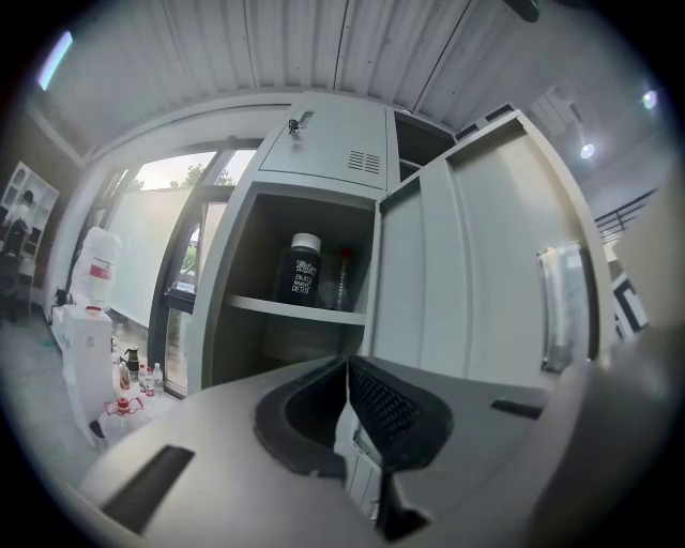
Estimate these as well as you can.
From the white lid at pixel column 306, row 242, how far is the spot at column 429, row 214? 9.2 inches
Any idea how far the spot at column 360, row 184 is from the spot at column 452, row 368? 12.3 inches
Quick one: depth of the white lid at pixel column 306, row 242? 12.8 inches
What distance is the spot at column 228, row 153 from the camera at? 43.9 inches
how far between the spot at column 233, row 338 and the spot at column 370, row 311 10.6 inches
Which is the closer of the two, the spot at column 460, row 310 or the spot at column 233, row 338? The spot at column 460, row 310
